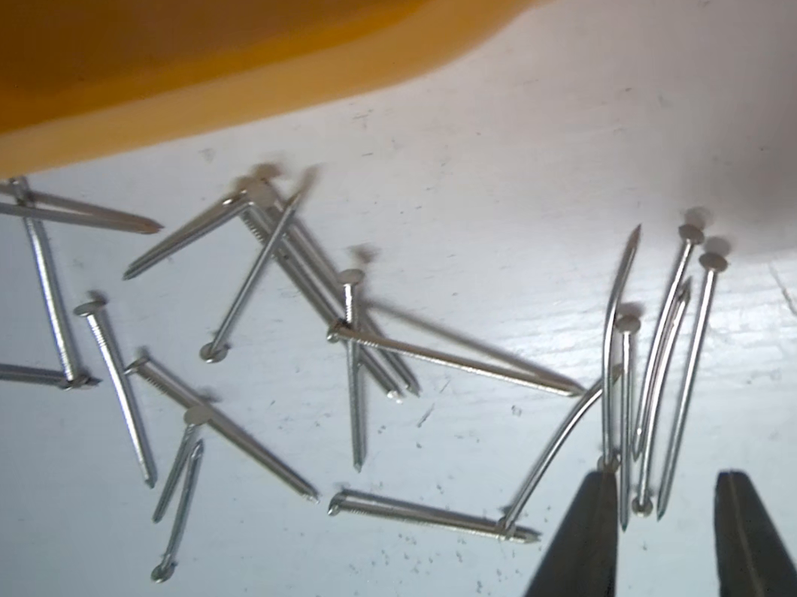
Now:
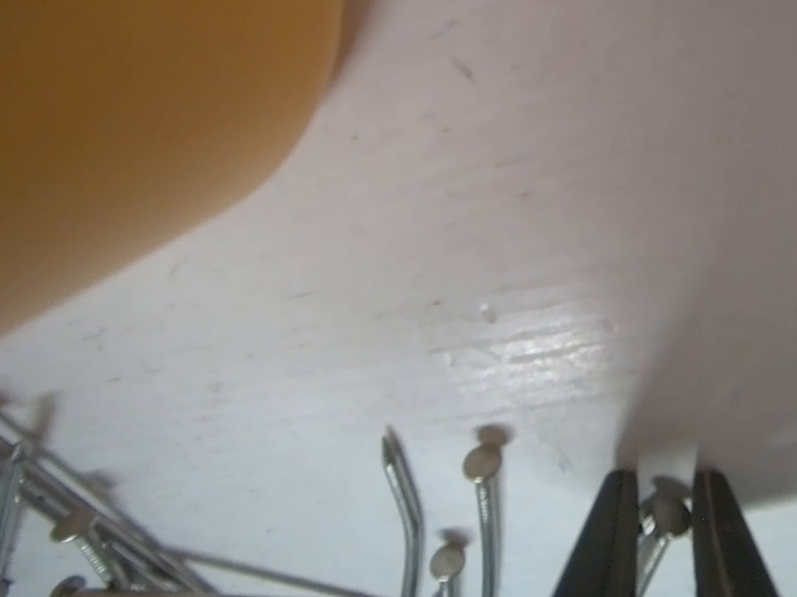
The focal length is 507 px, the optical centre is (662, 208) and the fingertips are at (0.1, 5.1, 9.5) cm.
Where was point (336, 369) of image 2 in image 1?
[543, 146]
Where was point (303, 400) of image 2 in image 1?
[509, 171]
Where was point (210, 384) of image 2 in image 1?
[441, 158]
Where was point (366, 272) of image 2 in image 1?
[583, 65]
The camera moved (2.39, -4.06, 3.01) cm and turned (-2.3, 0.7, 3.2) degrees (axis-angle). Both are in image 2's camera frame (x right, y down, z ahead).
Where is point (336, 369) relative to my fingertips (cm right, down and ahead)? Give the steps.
Match in image 1: (543, 146)
Lens distortion: small
With the camera's turn undone = (543, 146) rotated by (2.3, -0.7, -3.2) degrees = (532, 132)
Parallax in y = 132 - 369 = -237 px
Pixels from centre = 132 - 208 = -76 px
Depth = (focal length * move down - pixels from centre * move ahead) / parallax = (507 * (-4.06) - (-76) * 3.01) / (-237) = (-2058.42 - (-228.76)) / (-237) = -1829.66 / (-237) = 7.7 cm
Right of the camera ~ -5.0 cm
Down from the camera ~ 2.3 cm
From the fingertips = (right, down, depth) - fingertips = (-5.0, 2.3, 7.7) - (0.1, 5.1, 9.5) = (-5.1, -2.8, -1.8) cm
Between the fingers? no
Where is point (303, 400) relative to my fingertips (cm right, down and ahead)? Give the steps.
Match in image 1: (509, 171)
Lens distortion: small
With the camera's turn undone = (509, 171) rotated by (2.3, -0.7, -3.2) degrees = (499, 159)
Parallax in y = 159 - 400 = -241 px
Pixels from centre = 159 - 208 = -49 px
Depth = (focal length * move down - pixels from centre * move ahead) / parallax = (507 * (-4.06) - (-49) * 3.01) / (-241) = (-2058.42 - (-147.49)) / (-241) = -1910.93 / (-241) = 7.9 cm
Right of the camera ~ -5.6 cm
Down from the camera ~ 2.8 cm
From the fingertips = (right, down, depth) - fingertips = (-5.6, 2.8, 7.9) - (0.1, 5.1, 9.5) = (-5.7, -2.3, -1.6) cm
Between the fingers? no
